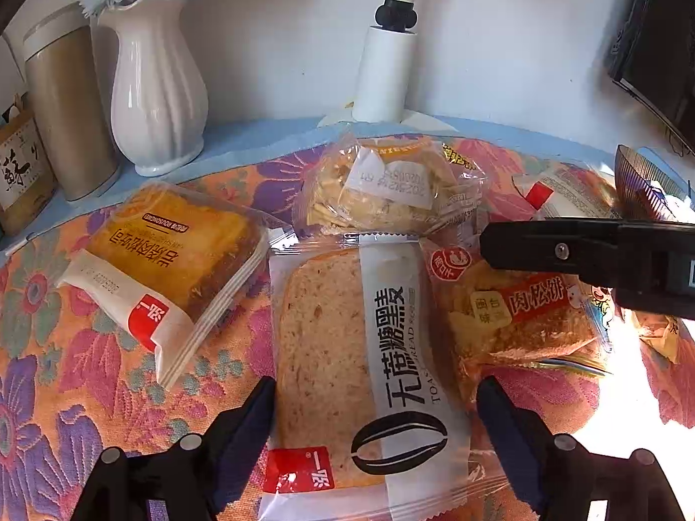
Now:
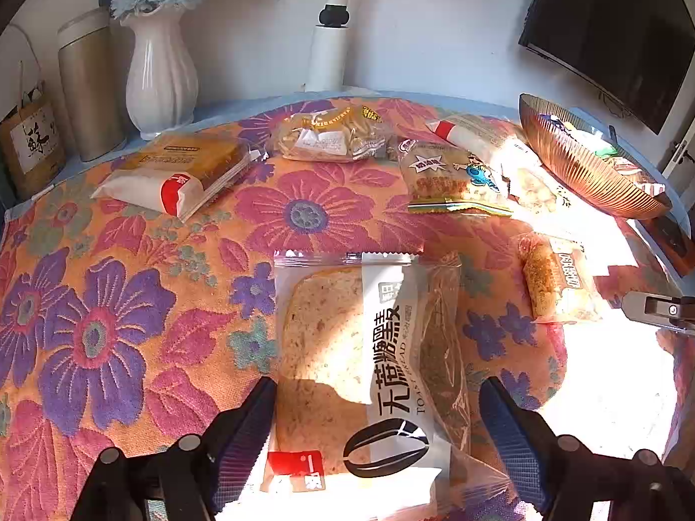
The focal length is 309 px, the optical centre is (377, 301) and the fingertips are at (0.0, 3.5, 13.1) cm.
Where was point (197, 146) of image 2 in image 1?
[187, 221]
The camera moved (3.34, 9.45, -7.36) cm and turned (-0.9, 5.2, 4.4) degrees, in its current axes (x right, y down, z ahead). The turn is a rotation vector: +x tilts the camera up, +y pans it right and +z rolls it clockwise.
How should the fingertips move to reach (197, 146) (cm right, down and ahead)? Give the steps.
Match in image 1: (187, 221)
Lens distortion: too large to triangulate
Depth ≈ 20.5 cm
Right of the camera ≈ -15.3 cm
Down from the camera ≈ -13.1 cm
From the fingertips = (right, down, depth) - fingertips = (-15.3, -13.1, 20.5) - (0.0, 3.5, 13.1) = (-15.3, -16.6, 7.4) cm
Is that point where the fingertips would close? no
